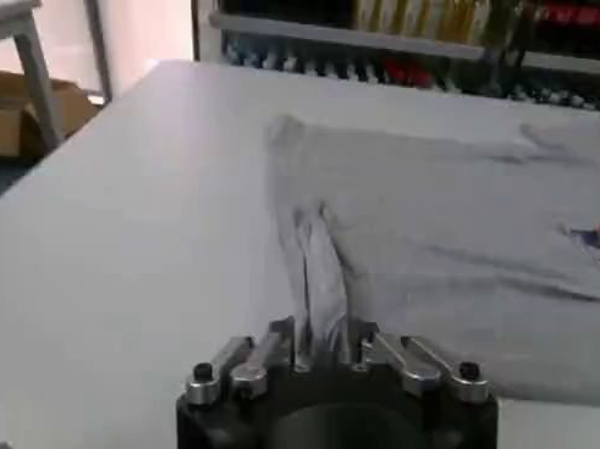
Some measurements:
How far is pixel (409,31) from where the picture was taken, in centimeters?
Approximately 129.6 centimeters.
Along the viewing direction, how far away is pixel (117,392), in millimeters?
Estimated at 207 millimeters.
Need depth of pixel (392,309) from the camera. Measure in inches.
The camera is 9.8 inches from pixel (392,309).
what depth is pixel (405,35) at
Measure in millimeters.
Approximately 1302 millimeters.
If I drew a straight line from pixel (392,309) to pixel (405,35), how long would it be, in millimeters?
Around 1274 millimeters.
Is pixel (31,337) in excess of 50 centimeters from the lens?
nope
